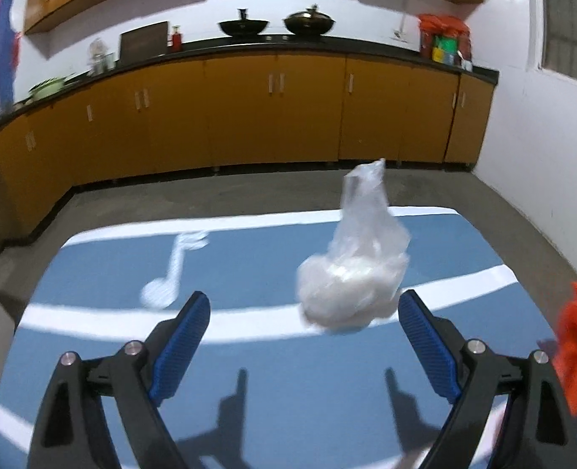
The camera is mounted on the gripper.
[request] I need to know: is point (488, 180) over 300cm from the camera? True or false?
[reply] false
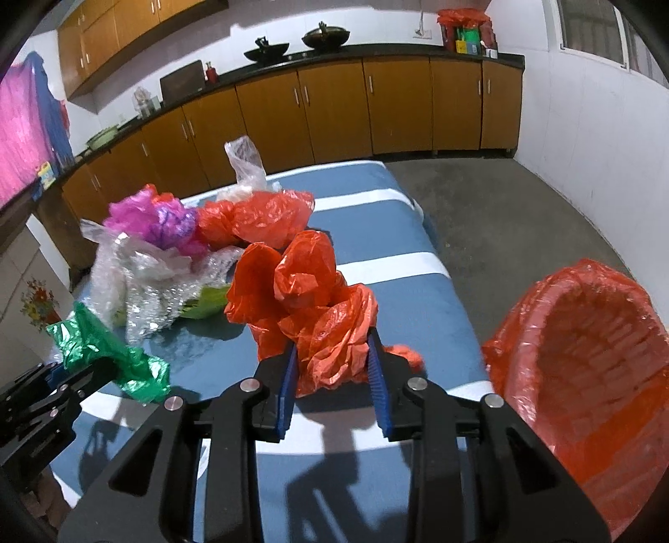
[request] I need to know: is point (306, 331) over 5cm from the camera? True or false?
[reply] true
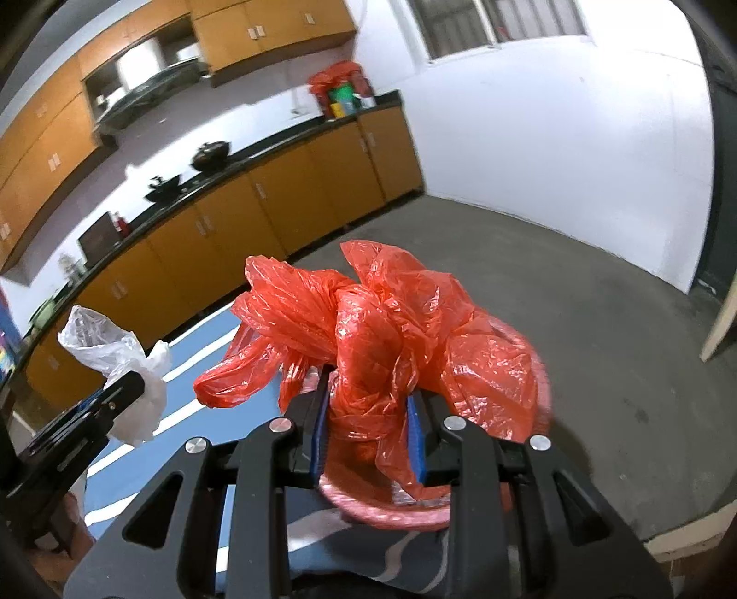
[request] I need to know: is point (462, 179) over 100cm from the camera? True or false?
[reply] true
